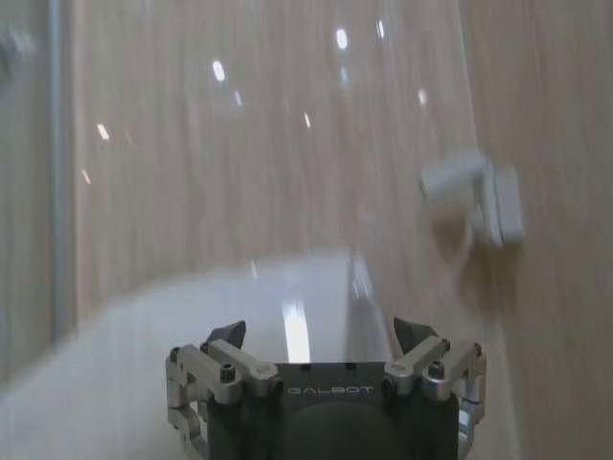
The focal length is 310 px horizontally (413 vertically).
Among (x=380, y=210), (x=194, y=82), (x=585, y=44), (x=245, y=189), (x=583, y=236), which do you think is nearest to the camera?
(x=585, y=44)

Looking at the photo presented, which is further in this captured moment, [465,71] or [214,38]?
[214,38]

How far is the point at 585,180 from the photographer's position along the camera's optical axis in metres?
0.353

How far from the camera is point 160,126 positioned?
0.818 m

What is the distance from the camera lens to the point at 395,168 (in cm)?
63.3

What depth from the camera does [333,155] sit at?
2.218 ft

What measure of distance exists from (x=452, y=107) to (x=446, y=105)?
0.011 meters

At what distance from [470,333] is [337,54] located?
0.529 meters

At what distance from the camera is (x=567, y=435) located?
1.494ft

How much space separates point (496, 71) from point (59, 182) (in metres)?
1.038

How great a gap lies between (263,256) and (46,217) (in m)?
0.588

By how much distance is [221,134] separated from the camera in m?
0.769

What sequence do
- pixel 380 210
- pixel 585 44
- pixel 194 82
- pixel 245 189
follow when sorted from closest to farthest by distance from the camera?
pixel 585 44
pixel 380 210
pixel 245 189
pixel 194 82

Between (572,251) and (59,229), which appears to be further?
(59,229)

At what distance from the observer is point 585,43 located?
0.328 m

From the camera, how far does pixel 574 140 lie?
363 mm

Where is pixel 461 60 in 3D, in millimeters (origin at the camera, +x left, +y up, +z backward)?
(-310, 265, -632)

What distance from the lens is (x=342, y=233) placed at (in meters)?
0.639

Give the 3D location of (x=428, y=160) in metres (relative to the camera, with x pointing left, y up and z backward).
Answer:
(-0.237, 0.109, -0.617)

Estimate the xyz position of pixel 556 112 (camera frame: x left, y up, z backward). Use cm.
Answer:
(-31.0, 11.4, -38.7)

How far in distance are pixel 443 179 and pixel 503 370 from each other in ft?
0.876

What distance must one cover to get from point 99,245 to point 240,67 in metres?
0.498

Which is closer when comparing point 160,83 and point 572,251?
point 572,251
